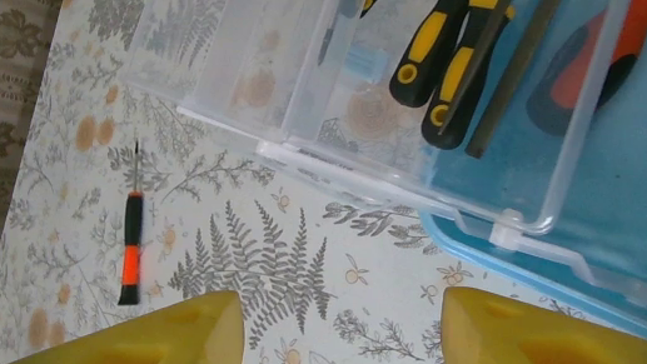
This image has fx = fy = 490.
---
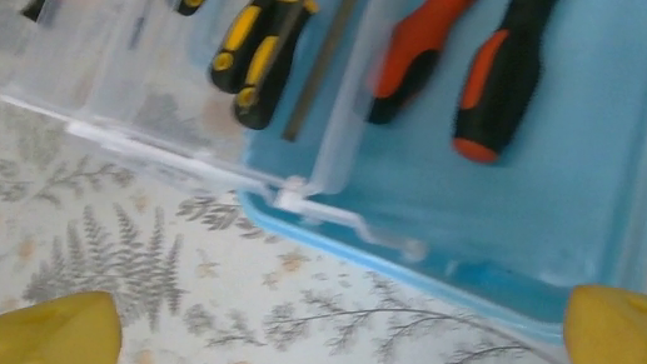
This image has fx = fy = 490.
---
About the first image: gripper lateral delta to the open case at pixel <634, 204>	Right: 13.3 cm.
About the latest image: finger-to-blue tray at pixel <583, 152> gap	16.9 cm.
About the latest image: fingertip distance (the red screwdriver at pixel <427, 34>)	17.5 cm.
